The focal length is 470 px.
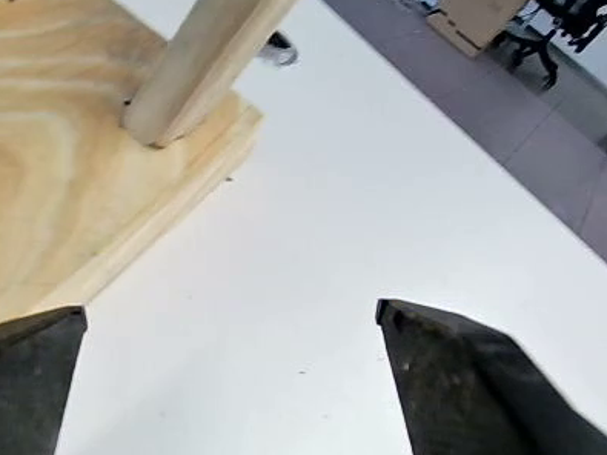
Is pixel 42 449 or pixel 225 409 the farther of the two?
pixel 225 409

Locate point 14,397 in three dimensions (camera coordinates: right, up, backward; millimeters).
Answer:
(-44, -26, -65)

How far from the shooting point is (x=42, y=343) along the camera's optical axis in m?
0.075

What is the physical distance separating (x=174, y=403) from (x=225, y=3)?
12.8 centimetres

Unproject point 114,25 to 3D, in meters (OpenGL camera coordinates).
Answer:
(-0.089, 0.094, -0.218)

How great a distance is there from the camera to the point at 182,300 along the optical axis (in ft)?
0.542

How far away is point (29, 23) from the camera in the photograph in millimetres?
191

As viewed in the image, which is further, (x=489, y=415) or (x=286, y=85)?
(x=286, y=85)

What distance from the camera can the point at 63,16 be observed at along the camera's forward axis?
0.205 m

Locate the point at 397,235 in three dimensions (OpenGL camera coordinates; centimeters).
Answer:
(5.0, -0.5, -26.1)

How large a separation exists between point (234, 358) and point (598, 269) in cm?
29.0

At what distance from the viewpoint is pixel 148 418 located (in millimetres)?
135

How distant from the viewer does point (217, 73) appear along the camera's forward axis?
0.165 metres

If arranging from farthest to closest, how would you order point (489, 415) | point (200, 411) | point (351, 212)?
point (351, 212) > point (200, 411) > point (489, 415)

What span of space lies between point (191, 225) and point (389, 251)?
11.0 centimetres

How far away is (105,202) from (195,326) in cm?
5.4

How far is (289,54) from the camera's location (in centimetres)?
33.2

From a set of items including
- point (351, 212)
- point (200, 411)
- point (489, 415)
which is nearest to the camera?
point (489, 415)

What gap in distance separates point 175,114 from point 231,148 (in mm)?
37

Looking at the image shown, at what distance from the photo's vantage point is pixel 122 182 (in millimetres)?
163

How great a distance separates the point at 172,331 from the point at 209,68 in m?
0.092

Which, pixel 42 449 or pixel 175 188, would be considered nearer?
pixel 42 449

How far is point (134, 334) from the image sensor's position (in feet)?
0.488
